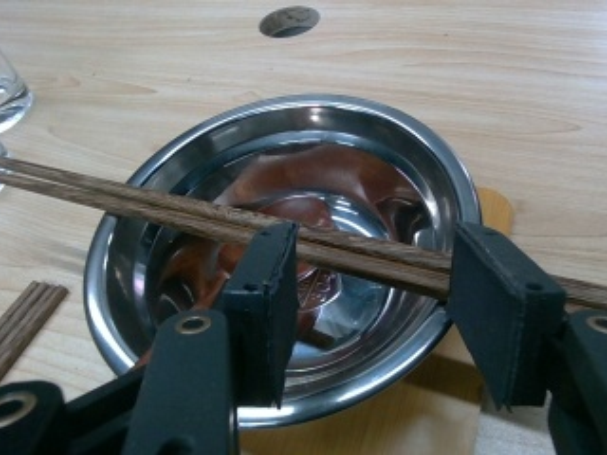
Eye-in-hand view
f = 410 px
(1) Taking depth into account, what's the distance between the steel bowl at <361, 328> and the dark red spoon at <310, 203> in millimeters?
Solution: 60
(2) From the camera's point of view, which is nearer: the steel bowl at <361, 328> or the dark red spoon at <310, 203>?
Solution: steel bowl
(3) How far from the camera would you say the surface at <477, 334> is in millimeters?
Solution: 81
(4) what is distance of the surface at <105, 78> to the camera
(Unit: millimeters)
Solution: 328
(5) Find the depth of the surface at <8, 54>. (Unit: millimeters)
Solution: 383
(6) What's the distance from my viewpoint to the surface at <196, 35> in millimeters?
Solution: 346
(7) What's the range from the camera to the surface at <95, 78> in millimeters?
Solution: 331
(8) From this vantage point, how far off is the surface at <91, 118> in millimeters?
Solution: 298
